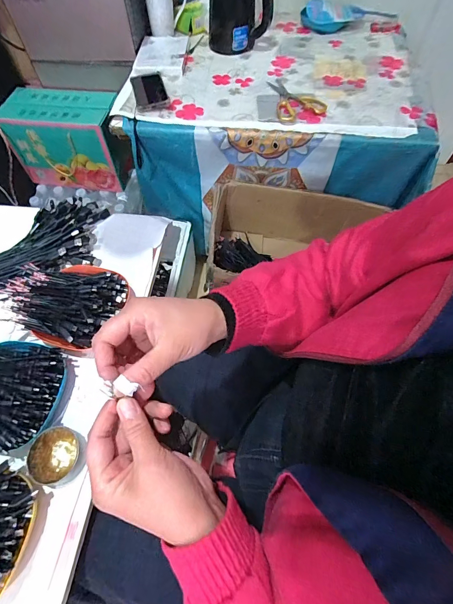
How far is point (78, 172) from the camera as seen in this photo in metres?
0.968

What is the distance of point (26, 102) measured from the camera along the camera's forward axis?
870 mm

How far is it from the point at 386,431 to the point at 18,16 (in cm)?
113.4

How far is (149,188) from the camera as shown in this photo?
33.71 inches

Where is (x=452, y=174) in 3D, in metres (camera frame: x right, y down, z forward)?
(0.986, -0.569, 1.463)

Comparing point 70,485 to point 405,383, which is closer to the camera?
point 405,383

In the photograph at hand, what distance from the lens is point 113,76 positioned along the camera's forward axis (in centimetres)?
87.7

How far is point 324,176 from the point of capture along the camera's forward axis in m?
0.782

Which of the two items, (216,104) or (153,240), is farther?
(216,104)

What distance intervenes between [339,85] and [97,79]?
0.663 m

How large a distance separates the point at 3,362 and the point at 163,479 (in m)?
0.311

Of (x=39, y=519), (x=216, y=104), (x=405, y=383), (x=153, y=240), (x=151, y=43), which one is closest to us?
(x=405, y=383)

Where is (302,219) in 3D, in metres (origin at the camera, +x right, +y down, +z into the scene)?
(0.200, -0.224, 0.874)

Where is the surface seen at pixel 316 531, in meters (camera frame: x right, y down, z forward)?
(0.062, 0.161, 0.242)

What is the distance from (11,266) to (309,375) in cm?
50.8

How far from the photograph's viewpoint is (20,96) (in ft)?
2.873

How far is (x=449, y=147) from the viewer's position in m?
1.378

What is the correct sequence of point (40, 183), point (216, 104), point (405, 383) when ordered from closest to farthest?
point (405, 383), point (216, 104), point (40, 183)

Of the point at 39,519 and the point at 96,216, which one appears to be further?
the point at 96,216

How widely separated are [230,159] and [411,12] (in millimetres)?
955

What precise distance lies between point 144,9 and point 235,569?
1.144 metres

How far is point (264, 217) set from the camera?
2.889 ft

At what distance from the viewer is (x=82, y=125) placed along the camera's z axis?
2.708ft
